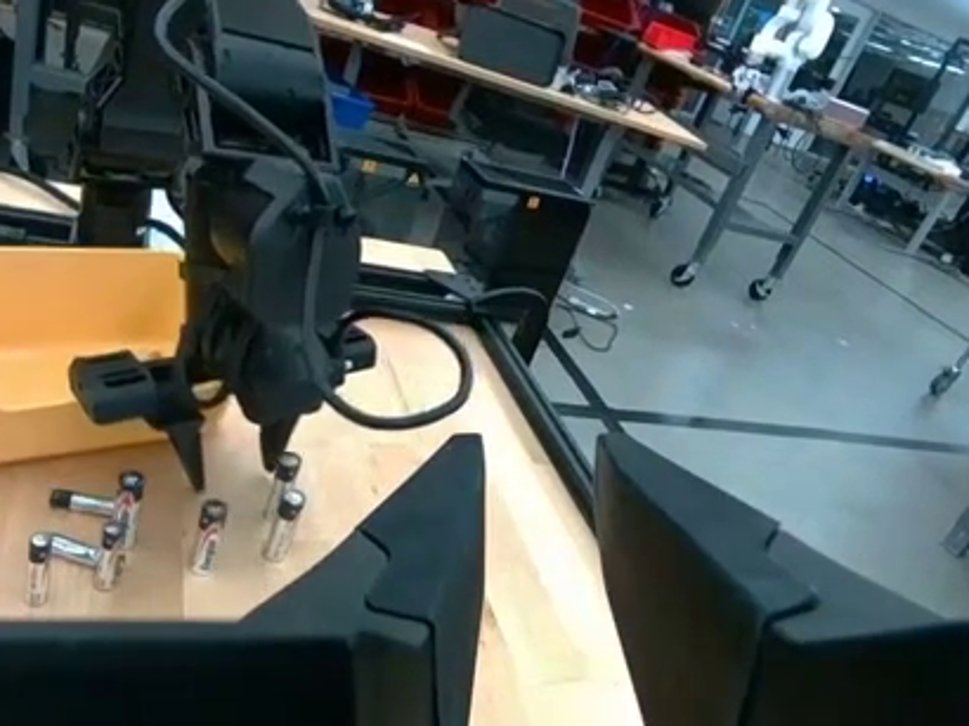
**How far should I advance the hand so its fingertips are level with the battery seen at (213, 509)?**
256 mm.

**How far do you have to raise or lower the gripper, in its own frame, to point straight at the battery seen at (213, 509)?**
178 mm down.

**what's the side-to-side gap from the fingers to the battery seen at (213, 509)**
149 mm to the left.

